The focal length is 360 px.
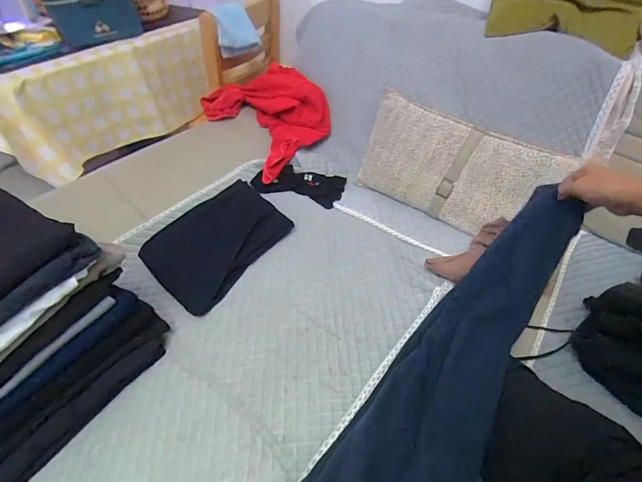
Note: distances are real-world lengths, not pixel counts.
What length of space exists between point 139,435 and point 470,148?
40.18 inches

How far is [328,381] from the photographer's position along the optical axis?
29.00 inches

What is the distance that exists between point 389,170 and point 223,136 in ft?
2.30

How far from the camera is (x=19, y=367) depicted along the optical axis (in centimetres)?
67.3

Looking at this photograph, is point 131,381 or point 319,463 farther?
point 131,381

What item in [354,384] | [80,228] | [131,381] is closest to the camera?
[354,384]

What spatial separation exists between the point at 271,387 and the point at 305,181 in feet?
2.33

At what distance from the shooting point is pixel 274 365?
779 mm

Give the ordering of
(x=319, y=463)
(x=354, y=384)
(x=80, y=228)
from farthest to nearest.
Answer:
(x=80, y=228) → (x=354, y=384) → (x=319, y=463)

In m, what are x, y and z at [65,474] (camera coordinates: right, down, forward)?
(-0.449, 0.416, 0.706)

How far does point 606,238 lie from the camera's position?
2.991ft

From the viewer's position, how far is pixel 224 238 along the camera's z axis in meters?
1.06

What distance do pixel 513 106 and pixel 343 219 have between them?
23.56 inches

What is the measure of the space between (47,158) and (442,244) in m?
1.32

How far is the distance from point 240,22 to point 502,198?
1.17 meters

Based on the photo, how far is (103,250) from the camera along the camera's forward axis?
72.7 centimetres

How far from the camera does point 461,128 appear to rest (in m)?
1.01

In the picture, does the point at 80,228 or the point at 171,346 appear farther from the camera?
the point at 80,228

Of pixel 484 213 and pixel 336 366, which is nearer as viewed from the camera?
pixel 336 366

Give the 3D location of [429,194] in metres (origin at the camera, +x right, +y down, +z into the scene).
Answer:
(0.329, -0.139, 1.050)

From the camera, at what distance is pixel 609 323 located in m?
0.67

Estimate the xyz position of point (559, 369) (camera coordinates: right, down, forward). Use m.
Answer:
(0.486, 0.262, 0.681)

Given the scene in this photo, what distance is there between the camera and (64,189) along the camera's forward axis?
102.0 centimetres
